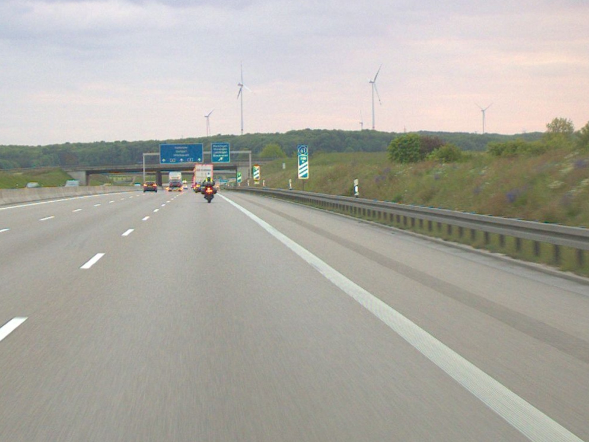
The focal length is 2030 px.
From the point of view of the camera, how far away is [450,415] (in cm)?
1294

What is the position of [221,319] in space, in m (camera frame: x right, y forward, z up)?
(-0.76, 21.18, -1.02)

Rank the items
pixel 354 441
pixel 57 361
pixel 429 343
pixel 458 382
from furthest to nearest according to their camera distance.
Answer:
pixel 429 343, pixel 57 361, pixel 458 382, pixel 354 441

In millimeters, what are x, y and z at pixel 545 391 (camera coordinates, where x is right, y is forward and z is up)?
(1769, 14413, -1193)

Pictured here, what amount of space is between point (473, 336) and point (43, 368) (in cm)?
509

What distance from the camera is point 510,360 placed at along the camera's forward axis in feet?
54.8

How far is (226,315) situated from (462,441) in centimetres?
1009

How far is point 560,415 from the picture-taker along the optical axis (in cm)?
1294

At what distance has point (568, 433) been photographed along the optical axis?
12062 millimetres

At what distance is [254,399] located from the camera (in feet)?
44.8

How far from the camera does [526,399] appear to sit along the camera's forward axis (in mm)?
13884

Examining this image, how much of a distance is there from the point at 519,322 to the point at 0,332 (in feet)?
17.7

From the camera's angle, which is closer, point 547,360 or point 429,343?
point 547,360

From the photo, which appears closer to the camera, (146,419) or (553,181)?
(146,419)

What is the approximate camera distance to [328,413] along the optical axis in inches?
511

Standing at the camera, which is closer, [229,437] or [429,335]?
[229,437]

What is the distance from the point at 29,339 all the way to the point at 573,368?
5180 mm

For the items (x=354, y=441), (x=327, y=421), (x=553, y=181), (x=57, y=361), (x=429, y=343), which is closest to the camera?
(x=354, y=441)

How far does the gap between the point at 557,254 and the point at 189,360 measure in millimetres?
18792

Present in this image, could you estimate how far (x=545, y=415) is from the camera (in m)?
12.9

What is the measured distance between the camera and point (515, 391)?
14.4 metres

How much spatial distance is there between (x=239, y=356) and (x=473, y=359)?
193 centimetres

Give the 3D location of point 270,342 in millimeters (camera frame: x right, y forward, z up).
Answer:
(-214, 18440, -1088)
